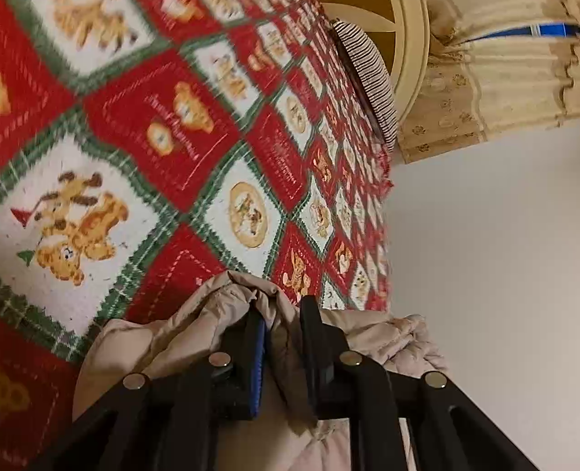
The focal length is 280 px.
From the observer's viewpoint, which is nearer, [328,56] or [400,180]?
[328,56]

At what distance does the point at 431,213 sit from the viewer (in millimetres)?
1847

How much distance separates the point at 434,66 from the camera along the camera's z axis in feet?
3.897

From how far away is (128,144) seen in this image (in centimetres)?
11.1

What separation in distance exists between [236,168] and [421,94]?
1.563 m

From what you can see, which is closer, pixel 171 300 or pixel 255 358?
pixel 255 358

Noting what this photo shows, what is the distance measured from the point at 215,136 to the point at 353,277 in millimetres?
302

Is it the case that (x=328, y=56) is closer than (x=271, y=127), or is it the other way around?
(x=271, y=127)

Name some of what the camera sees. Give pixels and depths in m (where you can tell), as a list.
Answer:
- round headboard [407,17]: 0.977 m
- jacket [195,327]
- bedspread [103,145]: 0.098 m

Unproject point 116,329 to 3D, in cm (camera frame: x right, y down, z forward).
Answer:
(-6.6, 3.7, 8.8)

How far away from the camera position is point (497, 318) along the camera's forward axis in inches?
45.79

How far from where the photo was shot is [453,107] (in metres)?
1.308

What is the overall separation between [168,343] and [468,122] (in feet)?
5.941

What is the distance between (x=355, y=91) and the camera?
3.391ft

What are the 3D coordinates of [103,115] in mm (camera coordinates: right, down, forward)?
(-84, -55, 99)

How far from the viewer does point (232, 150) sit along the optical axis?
186 mm

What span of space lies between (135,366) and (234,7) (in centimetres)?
33.9

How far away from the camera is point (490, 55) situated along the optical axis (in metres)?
0.988
